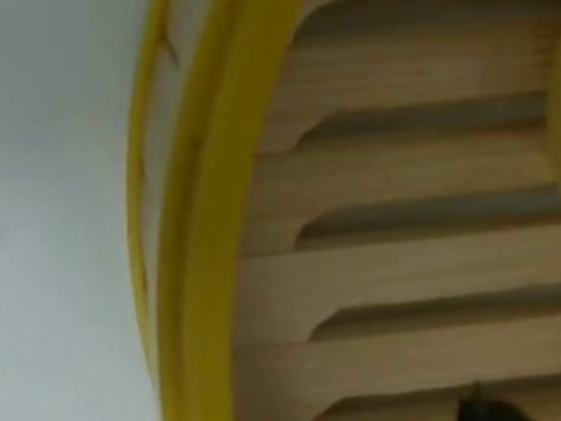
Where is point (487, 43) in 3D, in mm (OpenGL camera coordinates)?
(29, 23, -174)

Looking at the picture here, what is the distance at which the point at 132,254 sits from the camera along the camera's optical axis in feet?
0.629

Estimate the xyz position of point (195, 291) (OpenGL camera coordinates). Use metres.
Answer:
(-0.010, -0.009, -0.139)

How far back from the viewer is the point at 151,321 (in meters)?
0.154

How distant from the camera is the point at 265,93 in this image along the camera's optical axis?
13.3 cm

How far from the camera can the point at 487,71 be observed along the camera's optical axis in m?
0.175

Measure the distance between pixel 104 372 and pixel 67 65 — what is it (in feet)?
0.168

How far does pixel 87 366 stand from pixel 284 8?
0.091 m

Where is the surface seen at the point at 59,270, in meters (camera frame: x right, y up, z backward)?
(-0.035, -0.010, -0.196)

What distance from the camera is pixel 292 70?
172mm

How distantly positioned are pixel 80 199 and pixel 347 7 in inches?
2.11

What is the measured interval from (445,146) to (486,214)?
0.53 inches

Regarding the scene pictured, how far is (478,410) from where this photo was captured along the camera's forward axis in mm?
114

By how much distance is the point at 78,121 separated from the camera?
0.624 feet

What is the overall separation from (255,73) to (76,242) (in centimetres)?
7.3

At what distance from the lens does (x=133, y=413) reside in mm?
205

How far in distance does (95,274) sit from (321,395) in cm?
4.1

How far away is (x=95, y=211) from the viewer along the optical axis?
0.194 meters
